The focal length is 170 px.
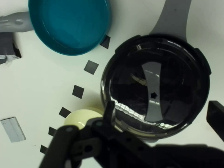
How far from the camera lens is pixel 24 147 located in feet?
1.202

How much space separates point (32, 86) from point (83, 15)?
15.4cm

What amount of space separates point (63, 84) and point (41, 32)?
0.286 ft

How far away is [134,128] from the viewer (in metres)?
0.193

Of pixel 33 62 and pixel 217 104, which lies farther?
pixel 33 62

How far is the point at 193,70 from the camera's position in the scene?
0.523ft

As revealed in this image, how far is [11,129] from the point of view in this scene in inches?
14.03

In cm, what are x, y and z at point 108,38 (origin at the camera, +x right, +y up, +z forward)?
(-0.5, 6.9, 26.0)

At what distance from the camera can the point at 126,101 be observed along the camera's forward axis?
0.184m

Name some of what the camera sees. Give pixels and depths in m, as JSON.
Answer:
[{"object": "blue pan", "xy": [70, 25], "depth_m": 0.263}, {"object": "black pot", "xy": [173, 18], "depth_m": 0.163}, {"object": "lid", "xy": [131, 97], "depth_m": 0.181}]

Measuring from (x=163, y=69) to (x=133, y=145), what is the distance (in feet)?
0.325

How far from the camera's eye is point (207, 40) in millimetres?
226

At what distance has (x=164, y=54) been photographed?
16.1cm

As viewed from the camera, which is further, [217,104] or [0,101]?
[0,101]

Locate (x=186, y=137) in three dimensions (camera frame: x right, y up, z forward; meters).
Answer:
(0.125, -0.090, 0.278)

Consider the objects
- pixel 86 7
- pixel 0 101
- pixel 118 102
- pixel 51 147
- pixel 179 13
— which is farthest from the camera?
pixel 0 101

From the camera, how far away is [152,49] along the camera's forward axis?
161mm

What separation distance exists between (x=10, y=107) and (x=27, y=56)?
11.1cm
